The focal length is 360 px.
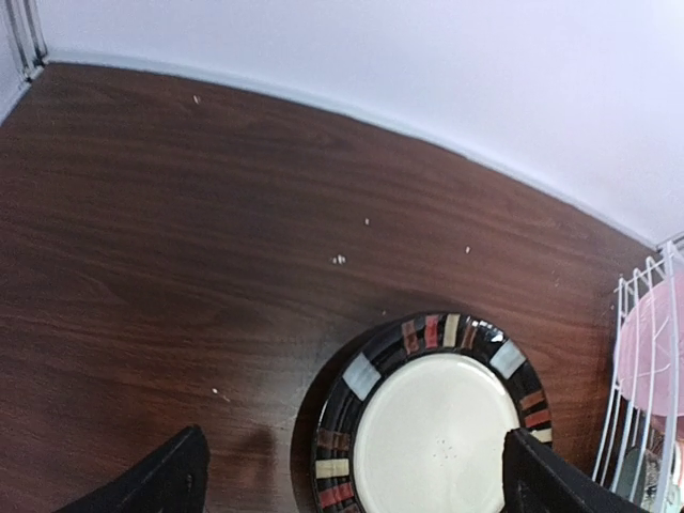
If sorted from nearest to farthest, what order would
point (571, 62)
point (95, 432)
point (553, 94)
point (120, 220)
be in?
point (95, 432) → point (120, 220) → point (571, 62) → point (553, 94)

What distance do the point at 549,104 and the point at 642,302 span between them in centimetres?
28.6

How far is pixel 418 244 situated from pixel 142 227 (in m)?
0.238

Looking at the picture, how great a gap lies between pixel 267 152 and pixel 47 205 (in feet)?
0.660

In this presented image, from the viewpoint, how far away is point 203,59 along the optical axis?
1.065ft

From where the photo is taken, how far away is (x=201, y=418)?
20.9 cm

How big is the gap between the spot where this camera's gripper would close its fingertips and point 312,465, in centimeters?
12.8

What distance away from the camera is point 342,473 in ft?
0.682

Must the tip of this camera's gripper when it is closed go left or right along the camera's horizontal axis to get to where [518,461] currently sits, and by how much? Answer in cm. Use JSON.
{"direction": "right", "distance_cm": 4.5}

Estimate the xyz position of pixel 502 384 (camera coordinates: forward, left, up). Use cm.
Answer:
(28.3, -13.2, -10.2)

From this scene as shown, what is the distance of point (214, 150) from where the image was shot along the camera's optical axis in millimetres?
291

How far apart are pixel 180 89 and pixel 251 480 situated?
1.155 feet

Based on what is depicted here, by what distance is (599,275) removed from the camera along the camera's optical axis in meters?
0.434

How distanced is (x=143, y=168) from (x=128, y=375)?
0.551ft

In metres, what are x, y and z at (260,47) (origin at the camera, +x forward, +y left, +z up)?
(0.318, 0.094, 0.228)

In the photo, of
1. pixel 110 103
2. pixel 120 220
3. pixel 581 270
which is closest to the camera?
pixel 120 220

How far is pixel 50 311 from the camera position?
0.193m

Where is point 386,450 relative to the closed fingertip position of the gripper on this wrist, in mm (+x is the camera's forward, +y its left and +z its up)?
(139, -24, -77)

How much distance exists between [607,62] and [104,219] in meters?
0.522

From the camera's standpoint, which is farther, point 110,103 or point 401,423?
point 110,103

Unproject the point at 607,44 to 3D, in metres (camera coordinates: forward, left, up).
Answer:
(0.269, -0.278, 0.242)

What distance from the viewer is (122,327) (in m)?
0.211

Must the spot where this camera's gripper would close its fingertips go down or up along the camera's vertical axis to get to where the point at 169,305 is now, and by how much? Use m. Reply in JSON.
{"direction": "up", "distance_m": 0.027}

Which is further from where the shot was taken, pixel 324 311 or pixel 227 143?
pixel 227 143

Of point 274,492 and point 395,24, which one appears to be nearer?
point 274,492

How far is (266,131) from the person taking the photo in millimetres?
318

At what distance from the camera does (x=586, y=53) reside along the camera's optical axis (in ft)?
0.942
